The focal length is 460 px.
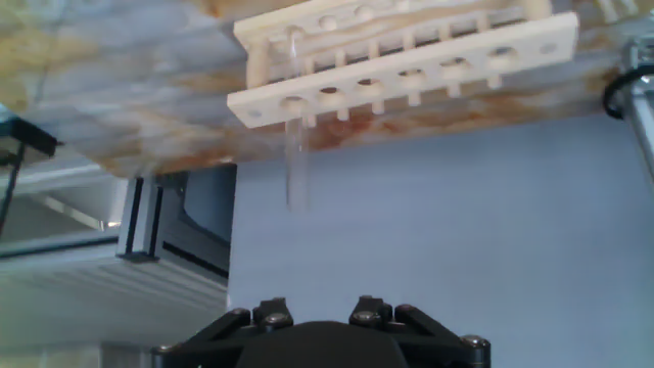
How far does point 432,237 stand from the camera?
66.1 centimetres

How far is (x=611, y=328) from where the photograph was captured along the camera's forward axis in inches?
22.15

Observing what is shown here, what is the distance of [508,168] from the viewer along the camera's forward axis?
674mm

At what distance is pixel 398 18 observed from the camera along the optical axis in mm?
364

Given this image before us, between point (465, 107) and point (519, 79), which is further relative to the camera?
point (465, 107)

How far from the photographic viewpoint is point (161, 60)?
423 mm

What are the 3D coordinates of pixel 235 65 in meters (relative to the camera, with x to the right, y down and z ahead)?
(-0.088, -0.106, 0.431)

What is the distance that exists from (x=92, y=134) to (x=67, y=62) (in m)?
0.127

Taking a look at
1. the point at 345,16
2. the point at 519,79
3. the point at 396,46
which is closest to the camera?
the point at 345,16

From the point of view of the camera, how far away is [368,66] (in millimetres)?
313

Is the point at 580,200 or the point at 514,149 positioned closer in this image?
the point at 580,200

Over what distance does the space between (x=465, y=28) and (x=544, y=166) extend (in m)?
0.365

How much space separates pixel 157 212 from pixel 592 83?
1.976ft

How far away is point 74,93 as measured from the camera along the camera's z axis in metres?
0.461

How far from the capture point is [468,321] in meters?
0.608

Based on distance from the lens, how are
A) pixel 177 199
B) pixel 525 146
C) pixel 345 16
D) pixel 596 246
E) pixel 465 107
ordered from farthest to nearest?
pixel 177 199 → pixel 525 146 → pixel 596 246 → pixel 465 107 → pixel 345 16

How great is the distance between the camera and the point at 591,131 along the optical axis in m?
0.664

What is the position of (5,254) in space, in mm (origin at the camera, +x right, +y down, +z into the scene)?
(-525, 120, 748)

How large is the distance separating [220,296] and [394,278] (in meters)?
0.441

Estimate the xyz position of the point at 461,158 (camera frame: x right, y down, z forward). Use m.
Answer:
(0.198, -0.031, 0.696)

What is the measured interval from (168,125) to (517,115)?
390 millimetres

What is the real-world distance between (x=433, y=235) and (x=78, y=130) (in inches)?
18.68
